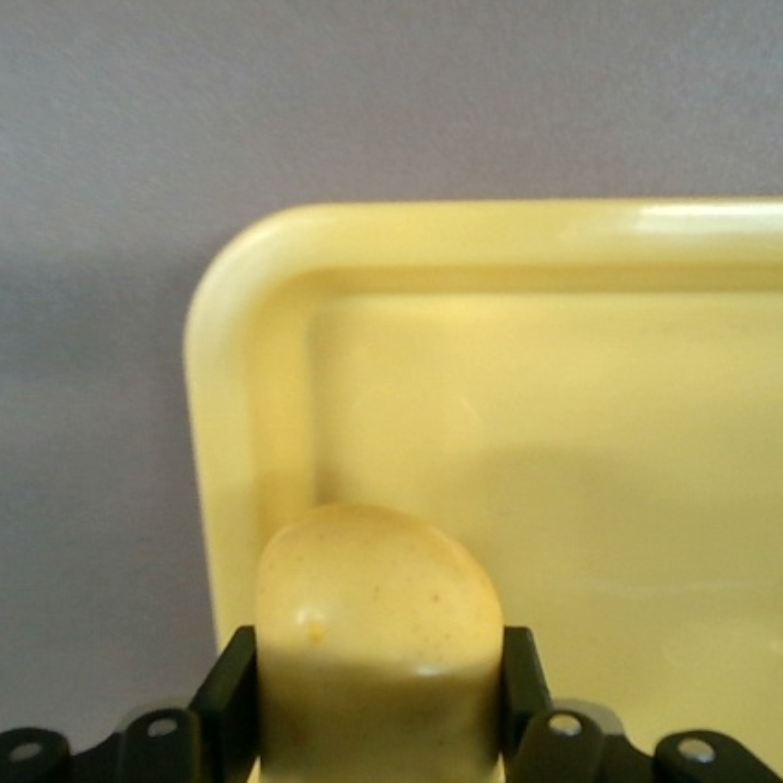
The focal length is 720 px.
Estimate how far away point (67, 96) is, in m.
0.191
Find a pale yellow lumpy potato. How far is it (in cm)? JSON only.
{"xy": [379, 625], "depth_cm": 12.9}
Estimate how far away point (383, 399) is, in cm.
20.4
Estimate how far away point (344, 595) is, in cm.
13.2
